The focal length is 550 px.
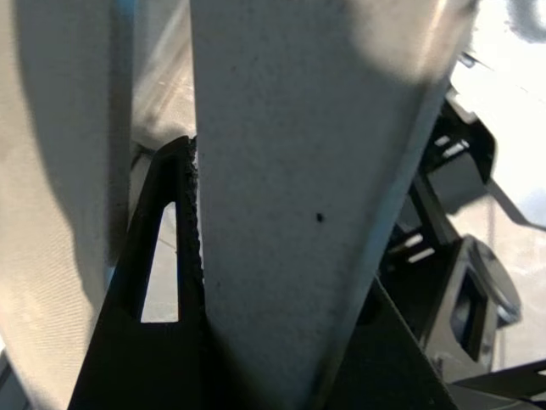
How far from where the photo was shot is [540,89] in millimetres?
252

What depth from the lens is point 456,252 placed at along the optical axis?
0.742 metres

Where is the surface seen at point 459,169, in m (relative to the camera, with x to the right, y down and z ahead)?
(0.330, -0.068, 1.073)

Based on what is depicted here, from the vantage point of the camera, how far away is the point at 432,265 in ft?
2.442

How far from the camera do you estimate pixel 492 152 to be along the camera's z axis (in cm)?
94.9

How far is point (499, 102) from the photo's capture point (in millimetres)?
875

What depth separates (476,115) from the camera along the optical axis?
0.907m

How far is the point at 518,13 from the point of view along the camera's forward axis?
0.233 m

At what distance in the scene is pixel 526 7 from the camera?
0.761ft

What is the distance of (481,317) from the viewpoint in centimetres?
67.3
